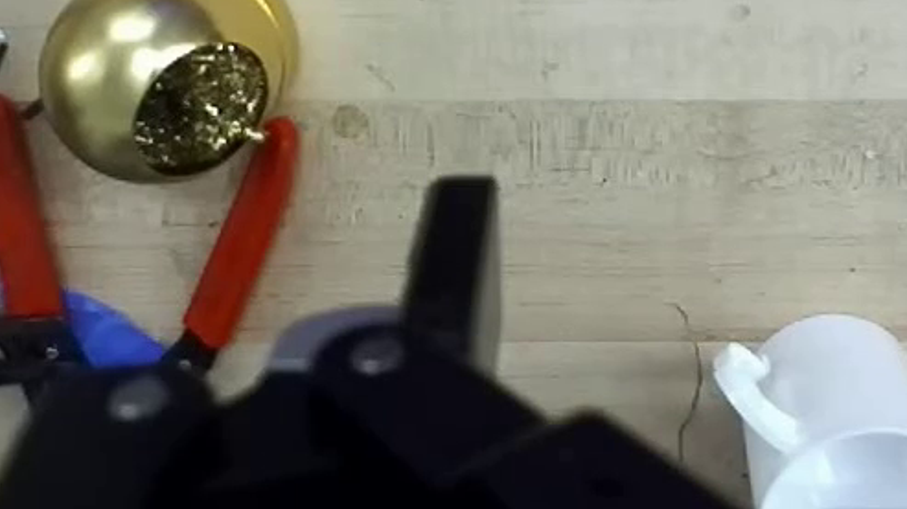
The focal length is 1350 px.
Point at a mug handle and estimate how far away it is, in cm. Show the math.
Position in the image: (738, 368)
Edge pixels: (725, 348), (792, 449)
Size in the image = √((792 − 725)² + (449 − 348)²) = 121 px
Physical size ≈ 3.8 cm
Distance from the camera = focal length × physical size / size in the image = 1350 × 3.8 / 121 = 42.4 cm
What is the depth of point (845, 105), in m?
0.466
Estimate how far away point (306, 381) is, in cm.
11.3
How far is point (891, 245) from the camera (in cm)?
48.3
